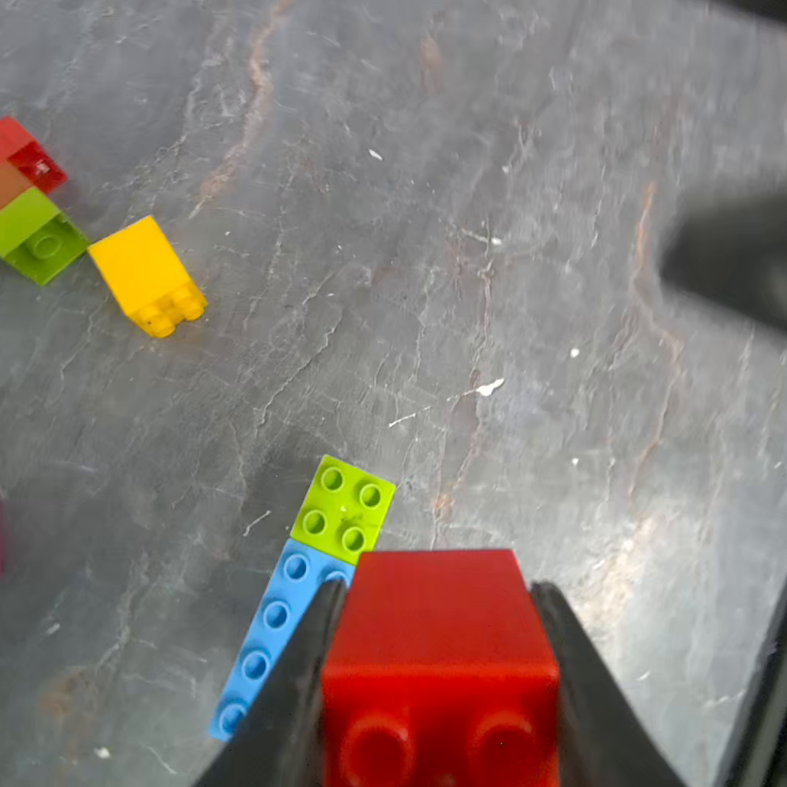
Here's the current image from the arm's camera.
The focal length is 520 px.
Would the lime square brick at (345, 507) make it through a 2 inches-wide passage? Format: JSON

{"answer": true}

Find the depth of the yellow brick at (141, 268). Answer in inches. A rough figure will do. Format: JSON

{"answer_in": 10}

